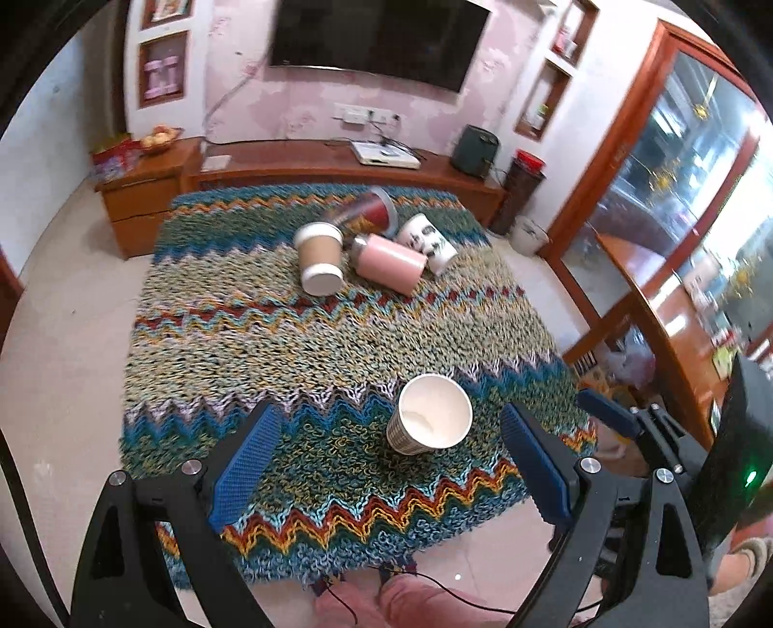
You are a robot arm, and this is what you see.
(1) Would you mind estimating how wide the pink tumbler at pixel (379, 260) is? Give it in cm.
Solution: 6.2 centimetres
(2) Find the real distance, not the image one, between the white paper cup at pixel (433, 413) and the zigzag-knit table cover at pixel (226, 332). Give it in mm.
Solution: 267 millimetres
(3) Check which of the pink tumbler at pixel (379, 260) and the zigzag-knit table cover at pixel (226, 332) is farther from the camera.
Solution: the pink tumbler
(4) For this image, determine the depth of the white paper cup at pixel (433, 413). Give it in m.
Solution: 0.266 metres
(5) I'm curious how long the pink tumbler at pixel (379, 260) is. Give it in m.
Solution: 0.103 metres
